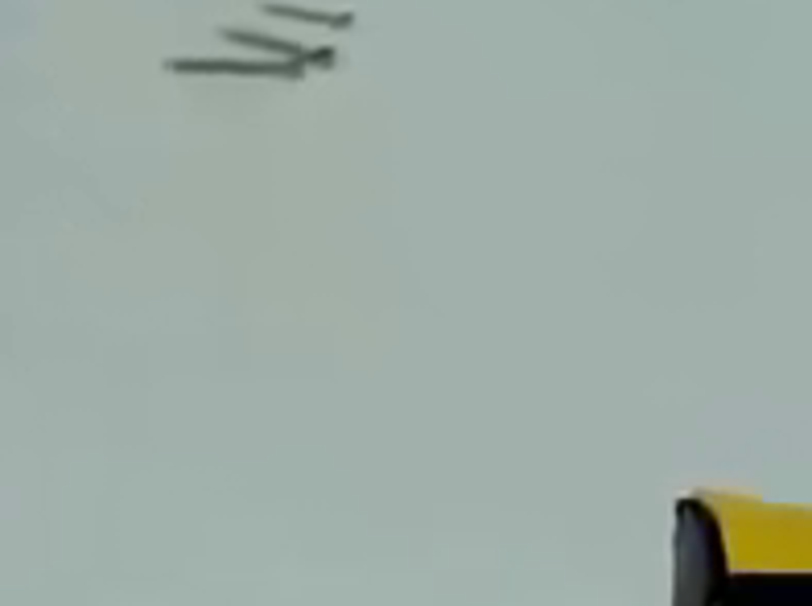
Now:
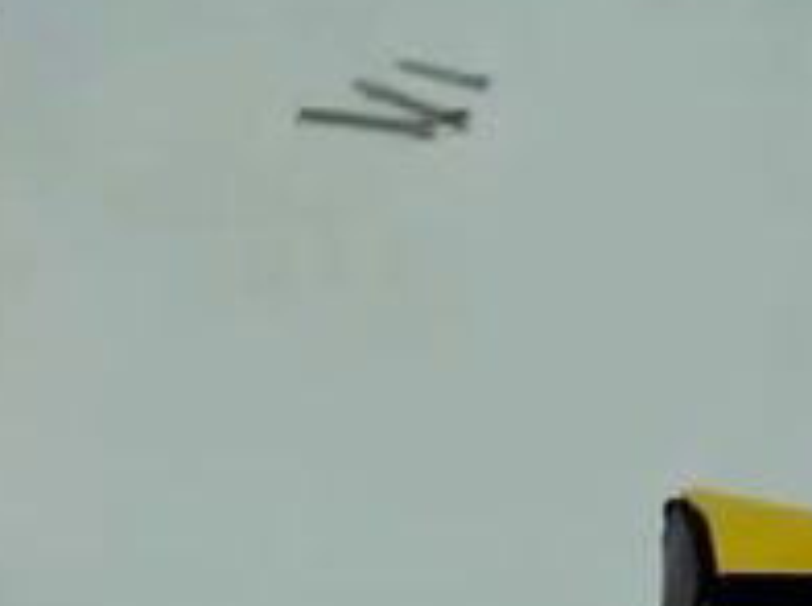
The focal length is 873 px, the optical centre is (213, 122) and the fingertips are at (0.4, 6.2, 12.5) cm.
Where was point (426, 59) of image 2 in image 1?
[291, 2]
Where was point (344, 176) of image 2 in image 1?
[216, 125]
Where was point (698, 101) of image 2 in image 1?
[567, 27]
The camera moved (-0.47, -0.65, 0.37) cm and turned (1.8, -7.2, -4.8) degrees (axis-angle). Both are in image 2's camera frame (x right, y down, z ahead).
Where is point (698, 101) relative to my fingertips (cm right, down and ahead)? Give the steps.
Same point in image 1: (567, 27)
Lens distortion: too large to triangulate
Depth by eye ≈ 28.0 cm
Right of the camera ≈ 17.5 cm
Down from the camera ≈ -0.8 cm
From the fingertips = (right, down, depth) - fingertips = (17.5, -0.8, 28.0) - (0.4, 6.2, 12.5) = (17.1, -7.0, 15.5) cm
Between the fingers? no
